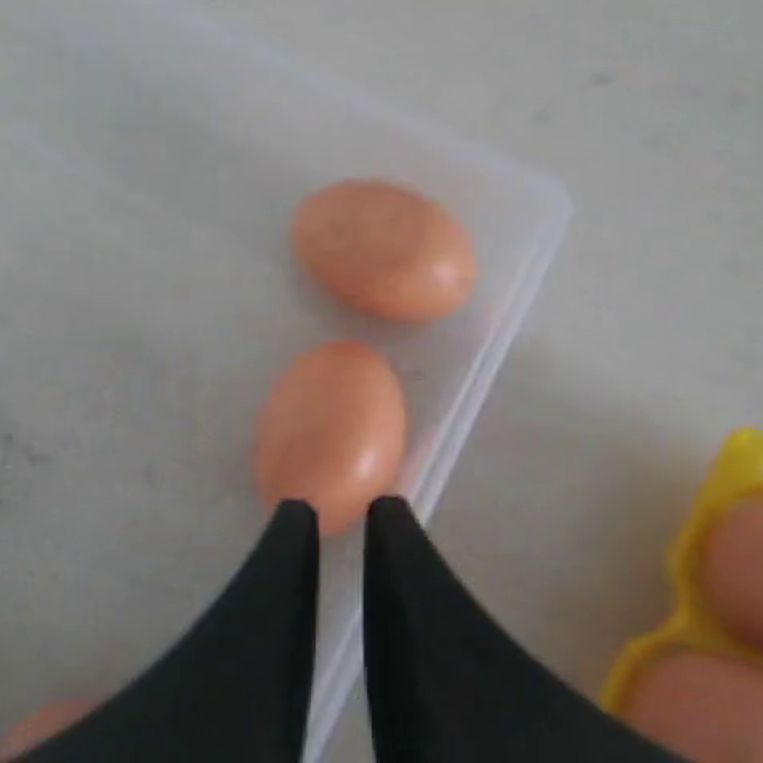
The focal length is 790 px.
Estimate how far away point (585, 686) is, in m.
0.235
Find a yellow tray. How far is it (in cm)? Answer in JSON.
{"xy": [750, 465], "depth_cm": 22.7}
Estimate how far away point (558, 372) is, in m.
0.258
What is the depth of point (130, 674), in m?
0.230
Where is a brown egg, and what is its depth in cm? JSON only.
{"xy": [383, 249], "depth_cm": 22.1}
